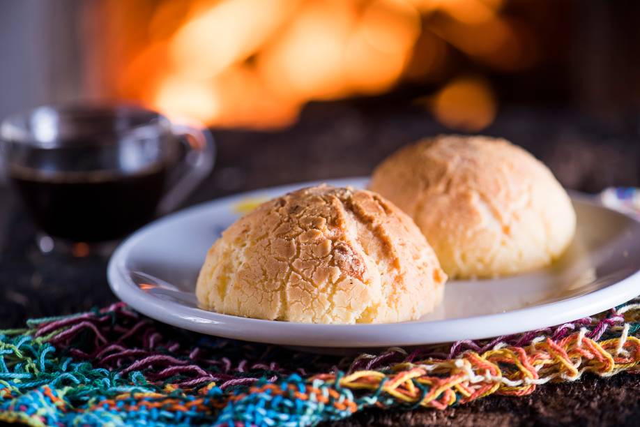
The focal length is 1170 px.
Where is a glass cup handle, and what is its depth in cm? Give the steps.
Location: (193, 165)
Edge pixels: (167, 213), (203, 129)
Apparent span = sqrt((203 - 167)**2 + (213 - 129)**2) = 91 px
Physical span ~ 4.0 cm
Distance = focal length * physical span / apparent span = 1170 * 4.0 / 91 = 51.4 cm
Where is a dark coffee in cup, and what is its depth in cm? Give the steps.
Location: (89, 201)
Edge pixels: (22, 199), (157, 203)
Apparent span = sqrt((157 - 22)**2 + (203 - 199)**2) = 135 px
Physical span ~ 5.3 cm
Distance = focal length * physical span / apparent span = 1170 * 5.3 / 135 = 45.9 cm
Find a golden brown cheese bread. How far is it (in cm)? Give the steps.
Location: (323, 262)
Edge pixels: (204, 262), (436, 260)
Apparent span = sqrt((436 - 204)**2 + (262 - 260)**2) = 232 px
Physical span ~ 7.0 cm
Distance = focal length * physical span / apparent span = 1170 * 7.0 / 232 = 35.3 cm
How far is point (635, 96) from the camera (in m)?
0.741
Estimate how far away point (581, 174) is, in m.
0.538
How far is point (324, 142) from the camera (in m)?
0.618
